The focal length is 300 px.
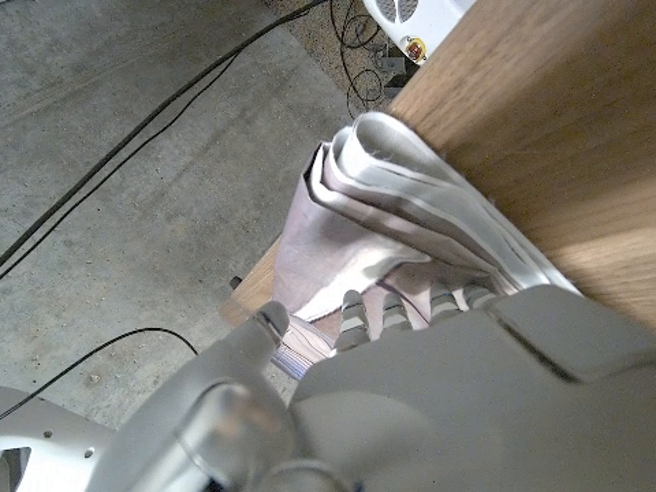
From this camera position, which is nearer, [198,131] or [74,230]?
[74,230]

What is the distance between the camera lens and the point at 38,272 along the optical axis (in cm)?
75.1

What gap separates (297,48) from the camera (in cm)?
120.5

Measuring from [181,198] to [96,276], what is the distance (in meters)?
0.278

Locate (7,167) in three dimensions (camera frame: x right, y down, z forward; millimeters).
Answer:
(-790, -177, 801)

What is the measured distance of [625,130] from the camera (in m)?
0.100

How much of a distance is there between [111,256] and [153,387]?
325mm

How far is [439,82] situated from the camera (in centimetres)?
12.7

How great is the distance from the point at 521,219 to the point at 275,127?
104.5cm

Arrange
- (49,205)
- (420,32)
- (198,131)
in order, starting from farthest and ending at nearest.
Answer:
(198,131)
(49,205)
(420,32)

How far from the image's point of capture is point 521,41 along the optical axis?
102 millimetres

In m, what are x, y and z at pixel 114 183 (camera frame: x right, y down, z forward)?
(-0.579, -0.154, 0.865)

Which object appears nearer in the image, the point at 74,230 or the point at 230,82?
the point at 74,230

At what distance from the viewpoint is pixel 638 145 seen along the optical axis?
0.100 m

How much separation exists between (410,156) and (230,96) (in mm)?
1092

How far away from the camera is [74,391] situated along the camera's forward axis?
2.329ft

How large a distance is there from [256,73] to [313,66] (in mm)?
231

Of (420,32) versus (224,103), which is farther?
(224,103)

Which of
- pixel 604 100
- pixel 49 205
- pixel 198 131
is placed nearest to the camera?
pixel 604 100

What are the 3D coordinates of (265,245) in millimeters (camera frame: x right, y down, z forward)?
(-194, -1, 974)

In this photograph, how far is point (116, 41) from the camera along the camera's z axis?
1.008m

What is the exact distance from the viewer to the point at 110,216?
83.8 centimetres

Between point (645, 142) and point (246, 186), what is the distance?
983mm
